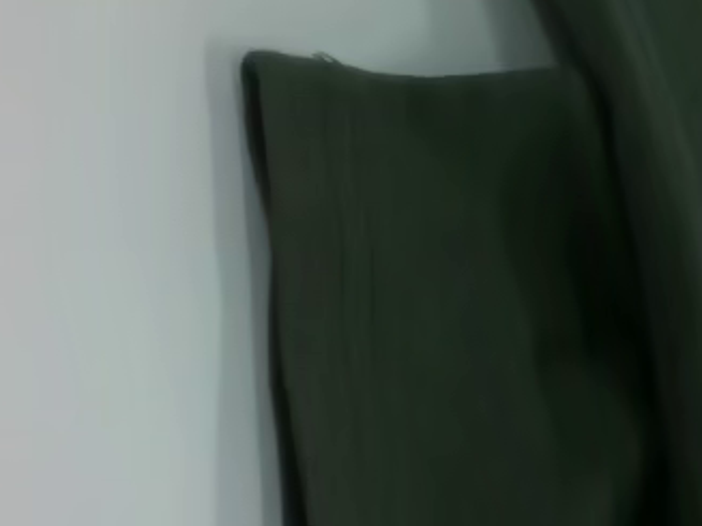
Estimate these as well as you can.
Say the depth of the sleeve at pixel <447, 376>.
Answer:
The sleeve at pixel <447, 376> sits about 22.0 cm away.
Say the depth of point <640, 91>.
Answer:
Point <640, 91> sits about 24.3 cm away.
Say the depth of point <91, 458>.
Answer:
Point <91, 458> sits about 18.6 cm away.
Say the depth of point <454, 323>.
Answer:
Point <454, 323> sits about 22.5 cm away.
Say the depth of point <636, 5>.
Answer:
Point <636, 5> sits about 26.8 cm away.
Say the depth of point <585, 1>.
Answer:
Point <585, 1> sits about 25.7 cm away.
camera distance: point <5, 524> less than point <391, 376>? True or false?
Answer:
True.
